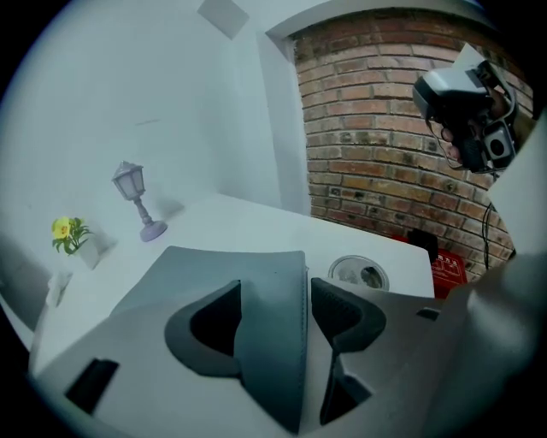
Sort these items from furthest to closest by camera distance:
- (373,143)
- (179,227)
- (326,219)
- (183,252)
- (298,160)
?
1. (326,219)
2. (298,160)
3. (373,143)
4. (179,227)
5. (183,252)

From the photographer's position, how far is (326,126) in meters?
0.43

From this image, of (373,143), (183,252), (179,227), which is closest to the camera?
(183,252)

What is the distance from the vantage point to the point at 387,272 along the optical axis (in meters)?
0.11

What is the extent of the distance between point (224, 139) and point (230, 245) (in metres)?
0.43

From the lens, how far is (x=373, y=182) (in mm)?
413

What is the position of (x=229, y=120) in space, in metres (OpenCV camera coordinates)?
(-0.172, -0.377, 0.410)

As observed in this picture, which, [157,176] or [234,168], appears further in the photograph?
[234,168]

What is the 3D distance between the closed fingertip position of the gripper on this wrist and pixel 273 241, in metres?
0.08

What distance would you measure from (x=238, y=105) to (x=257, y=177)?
312 mm

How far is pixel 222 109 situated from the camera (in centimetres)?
37.8

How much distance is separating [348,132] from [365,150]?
0.313 ft

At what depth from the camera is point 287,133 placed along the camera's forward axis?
1.494 feet

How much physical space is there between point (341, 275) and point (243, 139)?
559 mm

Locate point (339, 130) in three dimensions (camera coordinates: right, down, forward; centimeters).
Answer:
(25.2, -33.9, 40.9)

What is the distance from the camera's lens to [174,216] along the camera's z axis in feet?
1.07

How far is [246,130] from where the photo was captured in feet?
1.48

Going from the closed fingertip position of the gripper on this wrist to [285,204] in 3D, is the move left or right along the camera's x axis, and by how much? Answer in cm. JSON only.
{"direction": "right", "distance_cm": 3.8}

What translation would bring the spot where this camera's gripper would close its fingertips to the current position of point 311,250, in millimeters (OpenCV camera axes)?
(40, -12, 51)

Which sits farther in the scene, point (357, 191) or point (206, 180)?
point (357, 191)

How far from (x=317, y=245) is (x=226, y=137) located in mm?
494

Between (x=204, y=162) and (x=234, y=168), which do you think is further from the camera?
(x=234, y=168)

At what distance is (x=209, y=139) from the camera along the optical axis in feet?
1.27

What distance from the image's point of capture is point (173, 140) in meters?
0.30

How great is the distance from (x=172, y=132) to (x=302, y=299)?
1.692 feet

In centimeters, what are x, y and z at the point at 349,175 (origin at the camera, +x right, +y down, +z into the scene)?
(30.7, -17.3, 46.6)
